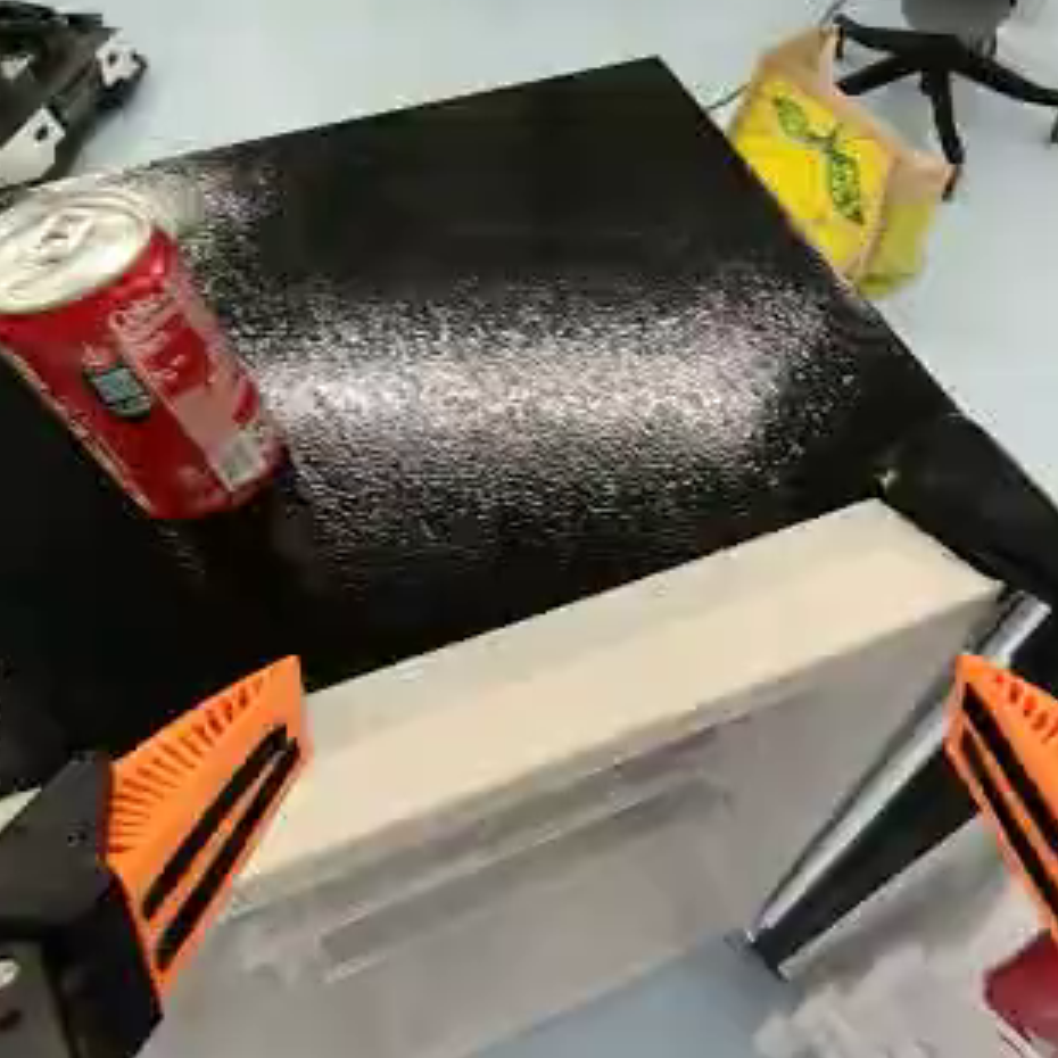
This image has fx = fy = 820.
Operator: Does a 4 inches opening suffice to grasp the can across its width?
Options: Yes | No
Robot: Yes
